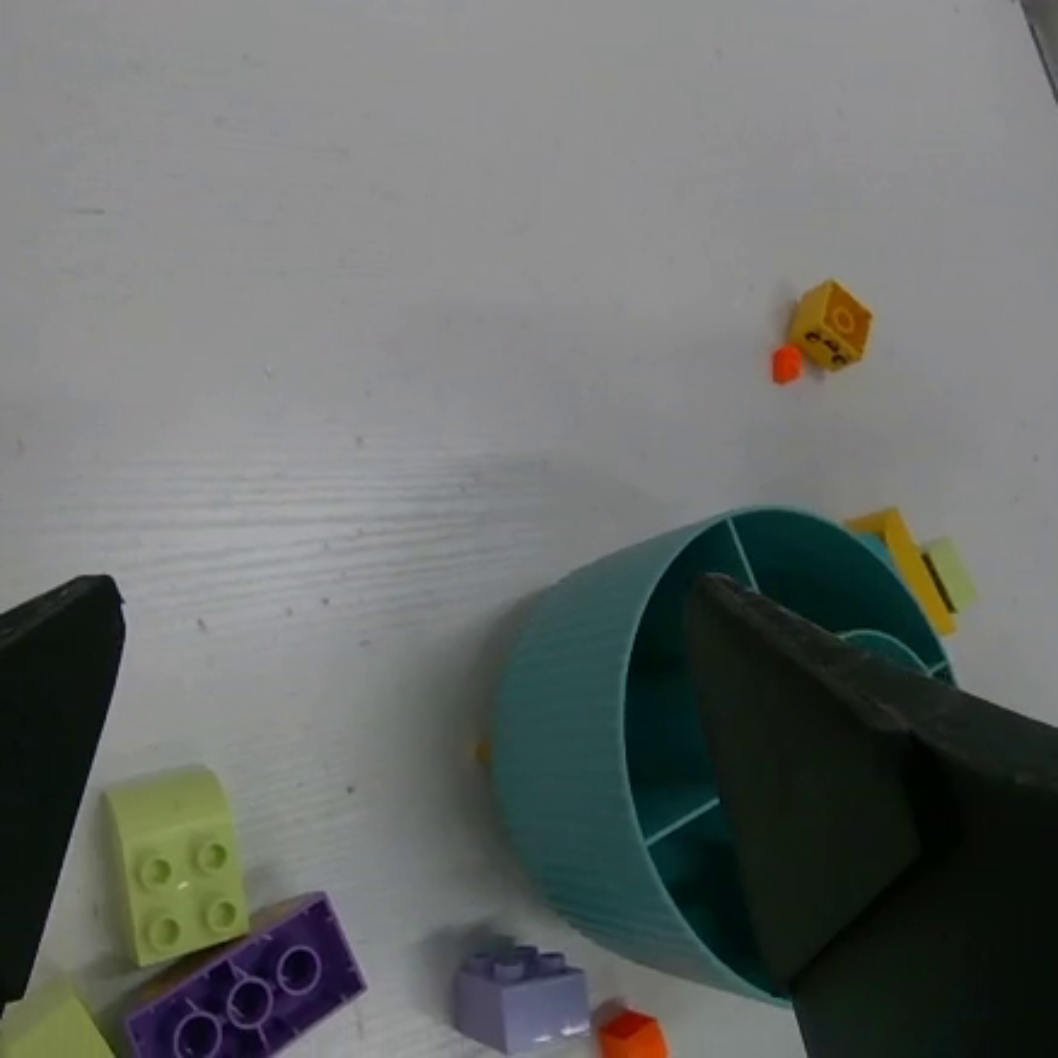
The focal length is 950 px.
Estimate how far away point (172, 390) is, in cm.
32.1
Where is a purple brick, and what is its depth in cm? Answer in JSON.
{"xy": [247, 979], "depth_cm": 25.6}
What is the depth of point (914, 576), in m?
0.423
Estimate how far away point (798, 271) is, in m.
0.492
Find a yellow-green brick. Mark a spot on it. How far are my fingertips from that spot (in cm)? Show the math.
Where the fingertips would meet: pixel (394, 594), depth ≈ 14.9 cm
Yellow-green brick: pixel (175, 861), depth ≈ 26.4 cm
Ahead = object depth - fingertip depth = 26.4 - 14.9 = 11.5 cm
Right of the fingertips ≈ -6.6 cm
Down from the fingertips ≈ 8.8 cm
Distance = sqrt(ahead^2 + right^2 + down^2) = sqrt(11.5^2 + (-6.6)^2 + 8.8^2) = 15.9 cm
